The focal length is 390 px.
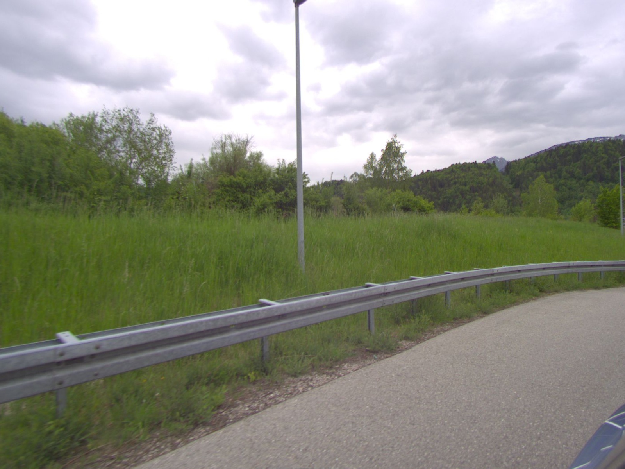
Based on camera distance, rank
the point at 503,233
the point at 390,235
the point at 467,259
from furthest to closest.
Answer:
the point at 503,233, the point at 467,259, the point at 390,235

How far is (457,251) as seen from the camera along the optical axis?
1234 centimetres

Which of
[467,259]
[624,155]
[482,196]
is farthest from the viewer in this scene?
[482,196]

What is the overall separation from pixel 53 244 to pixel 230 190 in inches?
393

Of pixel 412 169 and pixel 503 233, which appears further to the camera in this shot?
pixel 412 169

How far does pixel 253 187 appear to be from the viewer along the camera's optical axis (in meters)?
16.5

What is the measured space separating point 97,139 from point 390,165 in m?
37.4

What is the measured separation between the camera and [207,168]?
18.1m

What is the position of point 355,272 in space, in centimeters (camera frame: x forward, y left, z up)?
(857, -95, -80)

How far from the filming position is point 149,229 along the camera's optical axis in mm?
7608

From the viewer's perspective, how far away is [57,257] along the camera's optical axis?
5.70m

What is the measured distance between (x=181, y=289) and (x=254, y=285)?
4.42 ft

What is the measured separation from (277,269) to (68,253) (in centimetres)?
347

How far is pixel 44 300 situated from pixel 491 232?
16284 millimetres

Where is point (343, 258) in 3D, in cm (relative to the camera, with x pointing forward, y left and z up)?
(1006, -81, -59)

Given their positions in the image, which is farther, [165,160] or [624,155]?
[624,155]

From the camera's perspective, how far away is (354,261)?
9550 mm

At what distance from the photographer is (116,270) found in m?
5.91

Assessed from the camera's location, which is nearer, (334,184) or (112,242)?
(112,242)

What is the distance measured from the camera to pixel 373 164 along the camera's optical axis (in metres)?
50.1

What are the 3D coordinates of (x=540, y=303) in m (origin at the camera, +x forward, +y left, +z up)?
(8.17, -4.73, -1.39)

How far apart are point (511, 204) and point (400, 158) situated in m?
13.7

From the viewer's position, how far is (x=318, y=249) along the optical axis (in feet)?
27.3
